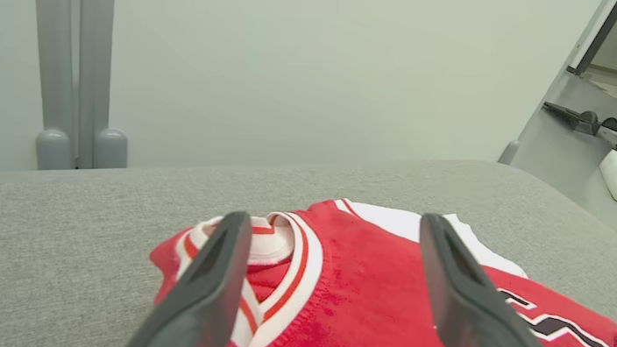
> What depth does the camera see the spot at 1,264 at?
about 0.223 meters
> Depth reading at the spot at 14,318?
about 0.199 meters
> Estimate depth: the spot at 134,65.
about 0.566 meters
